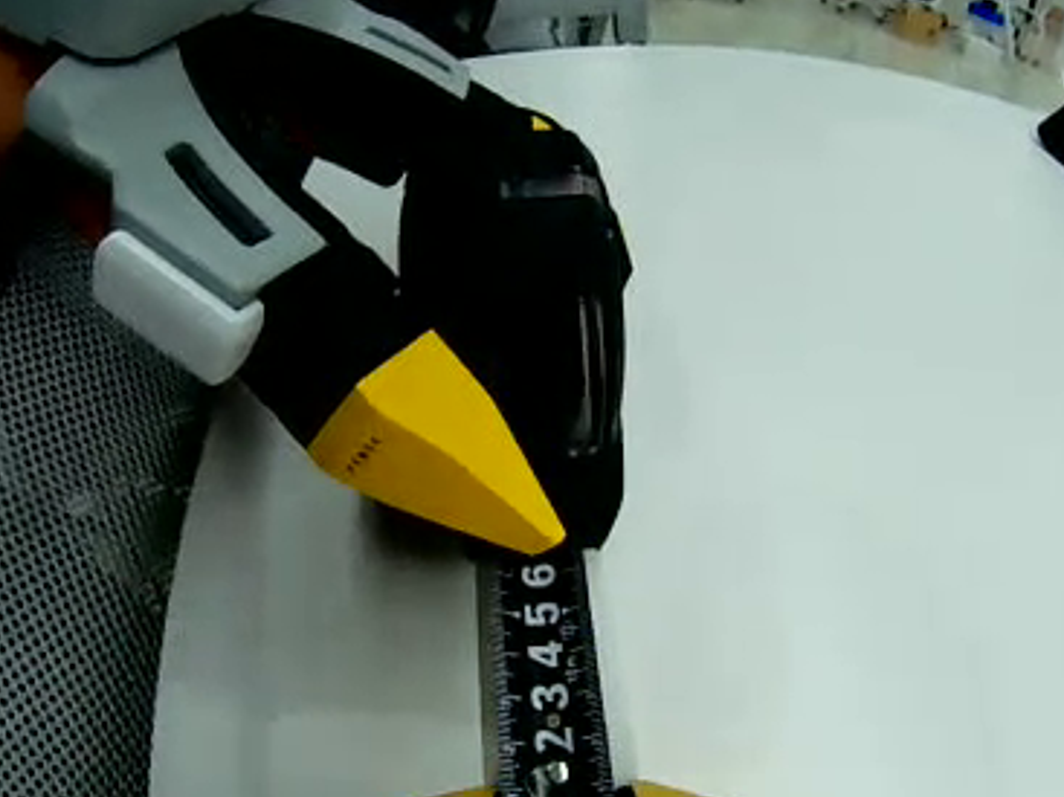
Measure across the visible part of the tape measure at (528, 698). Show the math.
Actual span ~ 2.2 cm
Edges: (488, 703), (598, 690)
Apparent span = sqrt((598 - 488)**2 + (703 - 690)**2) = 111 px
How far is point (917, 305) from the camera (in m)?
0.209
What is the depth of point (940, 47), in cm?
222.6
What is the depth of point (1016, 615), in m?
0.140
